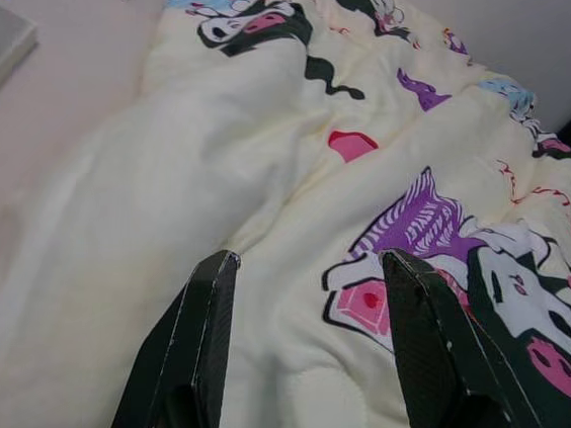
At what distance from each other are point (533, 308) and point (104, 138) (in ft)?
0.847

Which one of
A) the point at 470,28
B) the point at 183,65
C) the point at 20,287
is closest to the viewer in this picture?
the point at 20,287

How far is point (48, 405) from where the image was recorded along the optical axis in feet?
0.367

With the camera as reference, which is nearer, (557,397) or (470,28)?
(557,397)

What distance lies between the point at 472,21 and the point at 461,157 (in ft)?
2.198

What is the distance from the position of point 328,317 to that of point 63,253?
111 millimetres

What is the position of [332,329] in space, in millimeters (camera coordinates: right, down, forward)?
(21, 51, 181)

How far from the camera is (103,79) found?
255 mm

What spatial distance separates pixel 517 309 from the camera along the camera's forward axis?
0.245 m

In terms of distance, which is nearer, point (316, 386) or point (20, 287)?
point (20, 287)

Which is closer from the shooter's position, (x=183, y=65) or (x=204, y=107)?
(x=204, y=107)

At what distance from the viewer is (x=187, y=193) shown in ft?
0.493

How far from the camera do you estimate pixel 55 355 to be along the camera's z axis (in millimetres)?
115

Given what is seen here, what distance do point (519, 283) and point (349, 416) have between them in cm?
16.8

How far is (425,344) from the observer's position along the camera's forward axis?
8.0cm

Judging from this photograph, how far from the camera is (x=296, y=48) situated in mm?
302

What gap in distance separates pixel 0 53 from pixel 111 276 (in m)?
0.173

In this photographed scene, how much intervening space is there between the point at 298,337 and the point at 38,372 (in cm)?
9.5

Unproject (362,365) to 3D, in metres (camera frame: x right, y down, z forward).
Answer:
(0.033, 0.064, 0.172)

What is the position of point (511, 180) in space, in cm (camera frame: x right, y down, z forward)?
(21.9, -3.2, 39.9)

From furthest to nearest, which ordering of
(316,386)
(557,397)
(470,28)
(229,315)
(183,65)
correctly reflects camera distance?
(470,28) > (183,65) > (557,397) > (316,386) > (229,315)

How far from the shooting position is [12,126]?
0.194 meters

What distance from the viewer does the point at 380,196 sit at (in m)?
0.262
